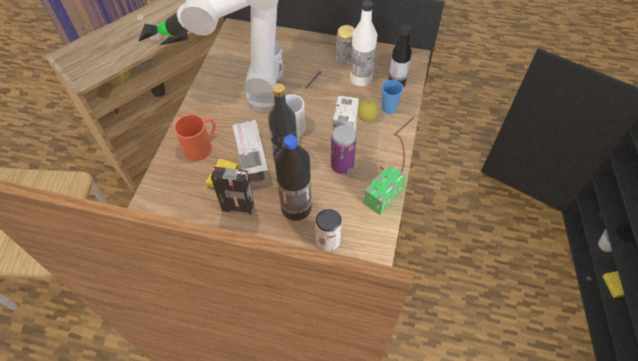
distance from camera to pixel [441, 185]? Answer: 249 cm
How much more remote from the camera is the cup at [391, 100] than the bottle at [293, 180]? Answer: 32 cm
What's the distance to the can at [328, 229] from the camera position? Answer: 127 cm
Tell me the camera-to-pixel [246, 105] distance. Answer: 166 cm
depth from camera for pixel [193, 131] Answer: 155 cm
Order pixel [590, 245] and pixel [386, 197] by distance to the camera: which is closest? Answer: pixel [386, 197]
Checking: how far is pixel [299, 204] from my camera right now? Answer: 135 cm
